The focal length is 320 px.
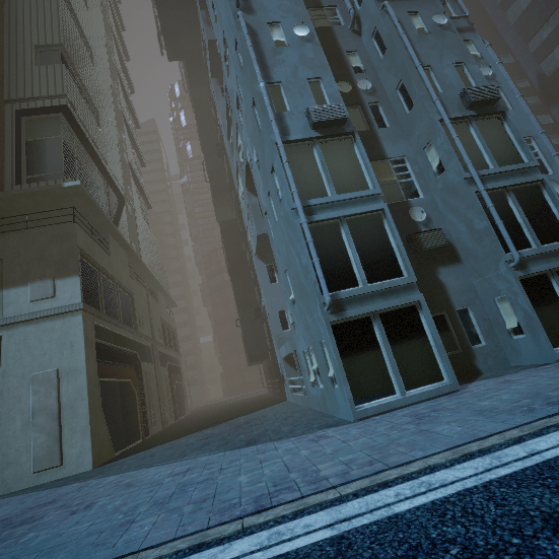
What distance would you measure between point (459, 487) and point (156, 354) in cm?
2410

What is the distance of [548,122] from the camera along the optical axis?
2674 cm

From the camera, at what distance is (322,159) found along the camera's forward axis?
414 inches

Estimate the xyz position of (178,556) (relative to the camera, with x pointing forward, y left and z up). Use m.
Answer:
(3.71, 1.15, -3.11)

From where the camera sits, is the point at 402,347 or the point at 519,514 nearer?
the point at 519,514

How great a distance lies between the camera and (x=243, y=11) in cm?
1225

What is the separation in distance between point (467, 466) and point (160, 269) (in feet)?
114

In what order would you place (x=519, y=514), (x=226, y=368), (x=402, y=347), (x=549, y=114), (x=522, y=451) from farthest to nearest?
(x=226, y=368)
(x=549, y=114)
(x=402, y=347)
(x=522, y=451)
(x=519, y=514)

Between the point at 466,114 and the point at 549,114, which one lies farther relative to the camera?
the point at 549,114

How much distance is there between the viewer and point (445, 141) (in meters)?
11.2

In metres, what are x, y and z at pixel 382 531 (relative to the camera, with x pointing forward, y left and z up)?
(3.13, -0.96, -2.35)

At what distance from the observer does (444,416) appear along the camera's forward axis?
652 cm

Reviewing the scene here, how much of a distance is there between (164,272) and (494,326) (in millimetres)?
33556

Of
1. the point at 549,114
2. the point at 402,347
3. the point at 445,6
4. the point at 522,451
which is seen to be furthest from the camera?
the point at 549,114

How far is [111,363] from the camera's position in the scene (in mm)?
15551

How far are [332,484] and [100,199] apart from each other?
22329 millimetres

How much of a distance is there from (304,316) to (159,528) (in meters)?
7.19

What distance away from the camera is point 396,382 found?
8.69 m

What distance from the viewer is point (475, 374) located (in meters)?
10.5

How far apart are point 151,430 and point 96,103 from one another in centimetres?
2242

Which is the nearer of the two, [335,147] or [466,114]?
[335,147]

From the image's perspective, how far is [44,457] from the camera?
460 inches

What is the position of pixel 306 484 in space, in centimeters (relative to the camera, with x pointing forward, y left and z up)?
(472, -38, -291)
